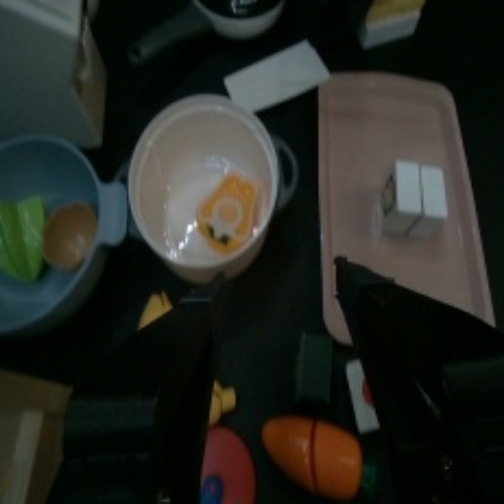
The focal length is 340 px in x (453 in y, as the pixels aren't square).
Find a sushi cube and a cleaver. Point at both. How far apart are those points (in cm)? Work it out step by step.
Sushi cube: pixel (415, 197), depth ~ 30.4 cm
Cleaver: pixel (276, 77), depth ~ 39.2 cm
Offset in the image plane ~ 16.5 cm
Depth offset = 39.2 - 30.4 = 8.8 cm
Distance = sqrt(offset in the image plane**2 + depth offset**2) = sqrt(16.5**2 + 8.8**2) = 18.7 cm
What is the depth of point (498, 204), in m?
0.359
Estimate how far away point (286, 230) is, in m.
0.336
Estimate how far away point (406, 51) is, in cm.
42.1
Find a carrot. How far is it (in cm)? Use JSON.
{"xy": [313, 452], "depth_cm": 23.7}
